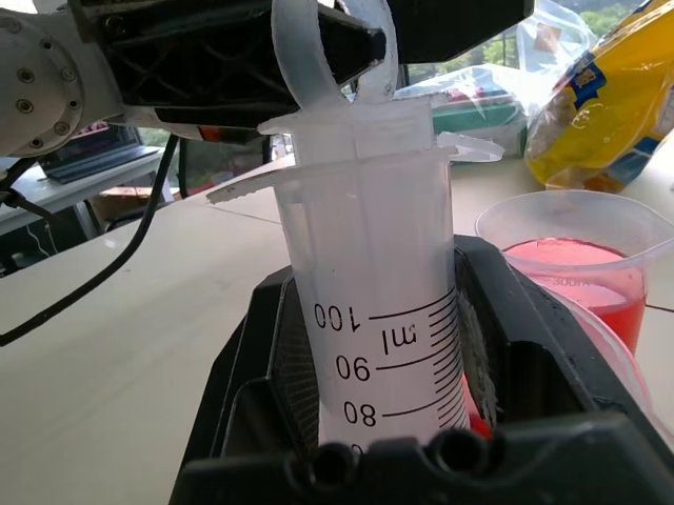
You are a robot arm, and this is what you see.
how far away is the spot at pixel (x=294, y=285) from the spot at pixel (x=370, y=356)
Report lengths in cm. 2.3 centimeters.
What's the camera's distance to the syringe at (x=373, y=284) in cm? 7.5 centimeters.
Does the camera see the spot at pixel (x=370, y=356) from a shorter distance than the spot at pixel (x=35, y=22)? Yes.
Which would the camera see as farther away: the spot at pixel (x=494, y=101) or the spot at pixel (x=436, y=220)? The spot at pixel (x=494, y=101).
For the spot at pixel (x=294, y=285) and the spot at pixel (x=362, y=159), which is farther from the camera? The spot at pixel (x=294, y=285).
Can you measure the spot at pixel (x=409, y=181) to the syringe at (x=373, y=284) in cm? 1.9 centimeters.
How far from the camera would you say the spot at pixel (x=409, y=181) is in cm? 7.2 centimeters.
